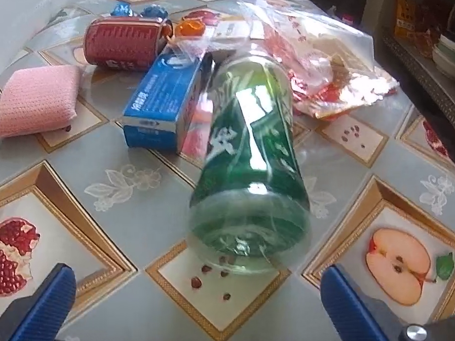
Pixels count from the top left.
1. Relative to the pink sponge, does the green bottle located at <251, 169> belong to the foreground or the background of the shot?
the foreground
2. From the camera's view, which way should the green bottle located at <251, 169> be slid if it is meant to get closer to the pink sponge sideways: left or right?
left
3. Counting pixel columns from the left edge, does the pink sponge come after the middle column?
no
